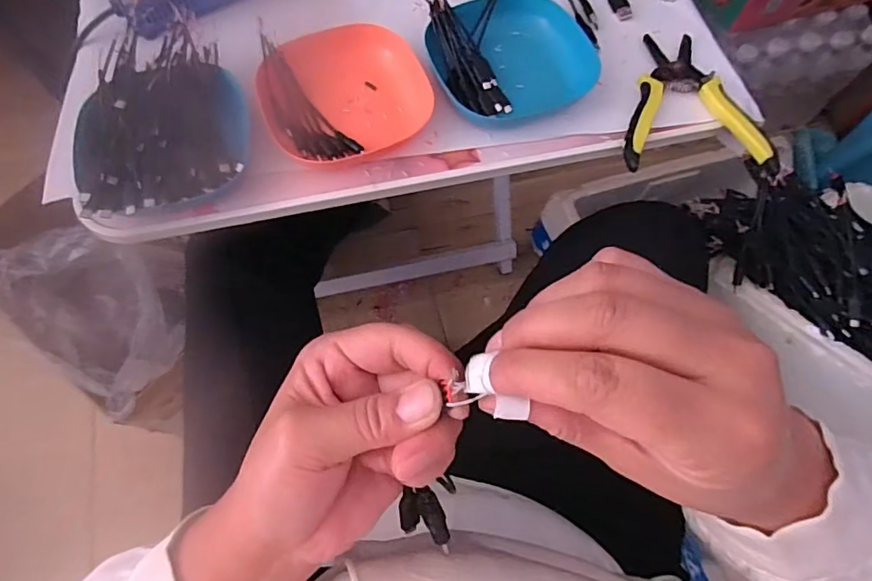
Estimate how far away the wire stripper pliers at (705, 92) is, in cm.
45.6
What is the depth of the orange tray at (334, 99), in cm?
44.8
